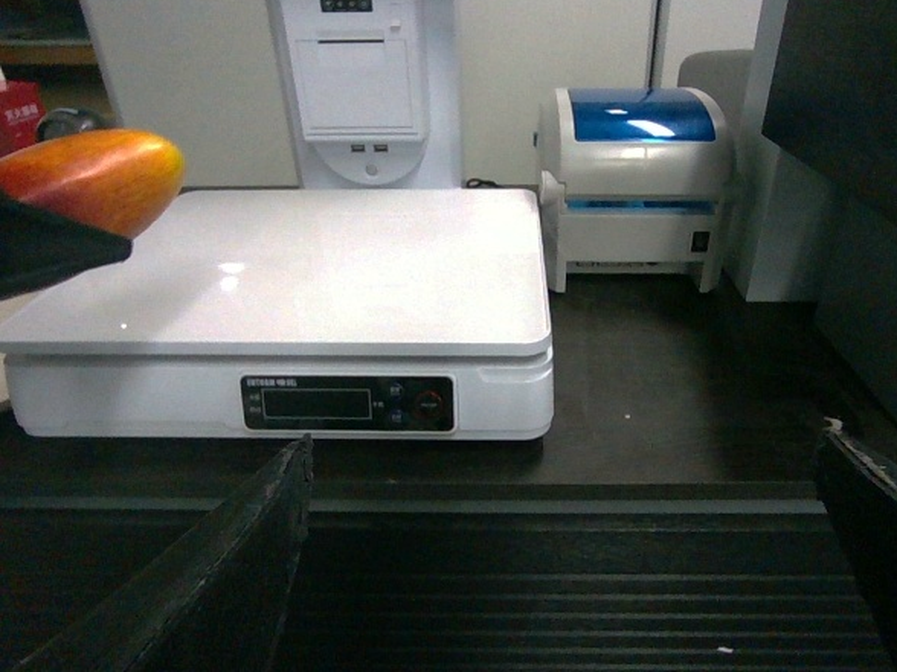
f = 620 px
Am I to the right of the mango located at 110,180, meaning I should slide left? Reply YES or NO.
YES
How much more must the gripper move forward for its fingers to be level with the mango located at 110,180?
~19.9 cm
